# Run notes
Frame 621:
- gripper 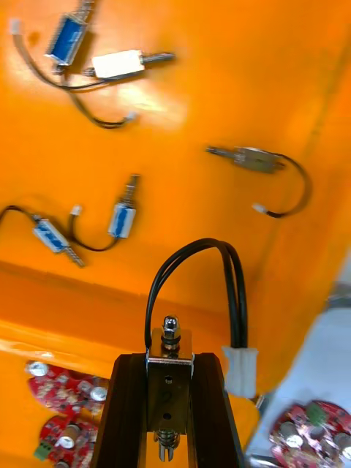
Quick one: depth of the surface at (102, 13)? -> around 0.19 meters
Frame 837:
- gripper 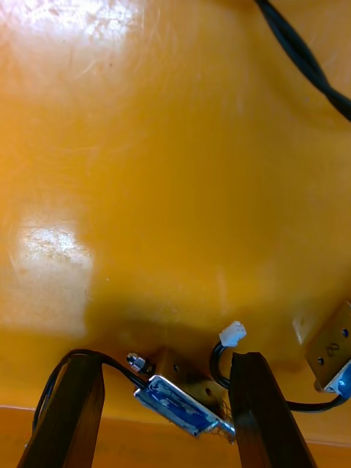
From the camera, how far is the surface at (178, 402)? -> around 0.09 meters
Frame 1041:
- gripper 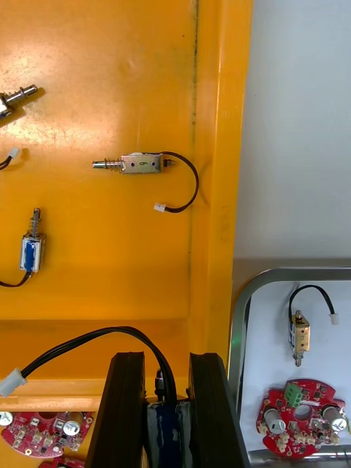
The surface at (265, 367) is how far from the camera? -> around 0.28 meters
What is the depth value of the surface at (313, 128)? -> around 0.23 meters
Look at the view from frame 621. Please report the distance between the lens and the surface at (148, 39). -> around 0.20 meters
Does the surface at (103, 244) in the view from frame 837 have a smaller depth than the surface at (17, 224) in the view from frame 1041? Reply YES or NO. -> YES
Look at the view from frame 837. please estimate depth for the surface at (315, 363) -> around 0.10 meters
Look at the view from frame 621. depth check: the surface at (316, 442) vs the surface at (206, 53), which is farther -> the surface at (316, 442)
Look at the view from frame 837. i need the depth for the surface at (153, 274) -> around 0.09 meters
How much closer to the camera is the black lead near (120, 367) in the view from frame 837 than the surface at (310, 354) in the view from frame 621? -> 0.17 meters
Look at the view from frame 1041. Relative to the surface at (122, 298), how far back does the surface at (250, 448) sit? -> around 0.05 meters
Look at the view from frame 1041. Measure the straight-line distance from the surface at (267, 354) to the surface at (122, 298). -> around 0.15 meters
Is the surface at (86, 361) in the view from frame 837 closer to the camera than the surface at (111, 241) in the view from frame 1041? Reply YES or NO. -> YES
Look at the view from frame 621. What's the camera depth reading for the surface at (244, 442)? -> around 0.23 meters
